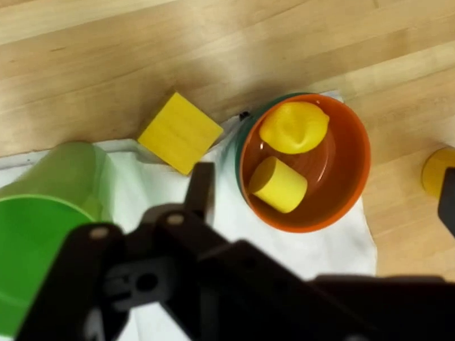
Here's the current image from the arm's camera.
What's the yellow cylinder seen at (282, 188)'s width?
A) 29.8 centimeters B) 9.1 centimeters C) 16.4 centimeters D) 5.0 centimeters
D) 5.0 centimeters
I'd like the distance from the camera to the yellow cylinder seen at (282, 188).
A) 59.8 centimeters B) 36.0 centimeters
B) 36.0 centimeters
